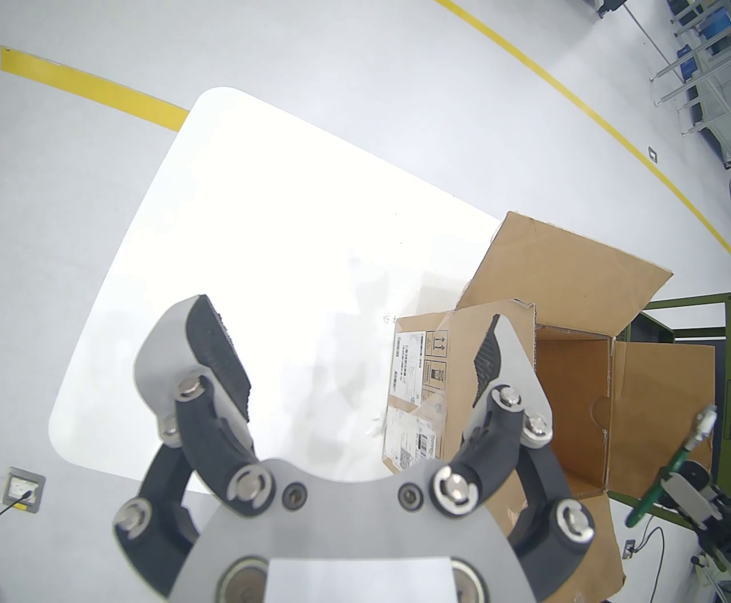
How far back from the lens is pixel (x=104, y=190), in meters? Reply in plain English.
In this image, the depth of pixel (x=104, y=190) is roughly 0.865 meters.
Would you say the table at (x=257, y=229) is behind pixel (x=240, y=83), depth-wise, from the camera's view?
no
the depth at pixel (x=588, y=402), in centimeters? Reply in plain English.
In this image, the depth of pixel (x=588, y=402) is roughly 42.2 centimeters.
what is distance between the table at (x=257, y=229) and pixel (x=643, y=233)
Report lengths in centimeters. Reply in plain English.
The distance separating the table at (x=257, y=229) and pixel (x=643, y=233) is roughly 280.0 centimeters.
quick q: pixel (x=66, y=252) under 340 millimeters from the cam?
no
